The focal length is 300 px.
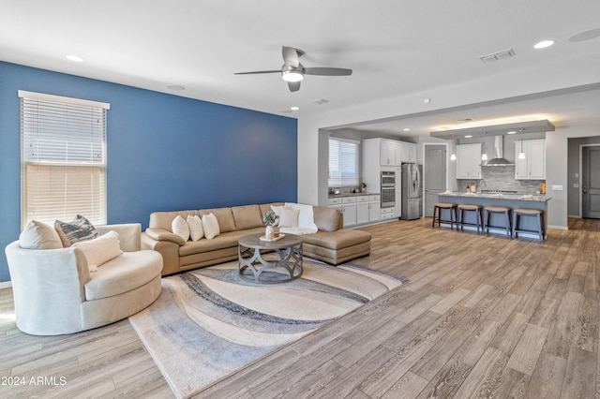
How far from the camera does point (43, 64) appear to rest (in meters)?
3.65

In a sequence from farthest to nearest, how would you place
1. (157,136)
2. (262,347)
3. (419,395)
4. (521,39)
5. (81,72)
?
(157,136) > (81,72) > (521,39) > (262,347) > (419,395)

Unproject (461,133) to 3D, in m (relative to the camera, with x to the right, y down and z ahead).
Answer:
(4.27, -1.74, 7.83)

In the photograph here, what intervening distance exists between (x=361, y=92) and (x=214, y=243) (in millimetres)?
3334

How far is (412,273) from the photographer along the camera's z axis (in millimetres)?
4184

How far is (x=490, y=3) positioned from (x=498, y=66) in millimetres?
1617

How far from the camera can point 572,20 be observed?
2.61 meters

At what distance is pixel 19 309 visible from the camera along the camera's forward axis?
2.66 m

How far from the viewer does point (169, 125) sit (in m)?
4.90

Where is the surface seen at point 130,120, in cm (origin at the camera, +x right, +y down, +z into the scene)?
(-256, -120, 450)

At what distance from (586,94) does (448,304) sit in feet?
14.6

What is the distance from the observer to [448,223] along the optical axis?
26.3 ft

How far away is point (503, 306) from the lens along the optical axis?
3127 mm

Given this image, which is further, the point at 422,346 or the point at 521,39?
the point at 521,39

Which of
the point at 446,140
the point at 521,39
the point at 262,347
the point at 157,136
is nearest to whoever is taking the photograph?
the point at 262,347

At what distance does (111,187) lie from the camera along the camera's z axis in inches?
170

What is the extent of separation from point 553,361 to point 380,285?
176cm

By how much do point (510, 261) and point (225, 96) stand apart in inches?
213

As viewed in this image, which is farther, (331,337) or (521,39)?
(521,39)

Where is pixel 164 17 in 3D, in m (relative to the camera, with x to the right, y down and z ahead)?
(-1.19, -1.60, 2.60)

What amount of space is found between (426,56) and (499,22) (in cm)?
81

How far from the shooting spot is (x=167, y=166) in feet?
16.1
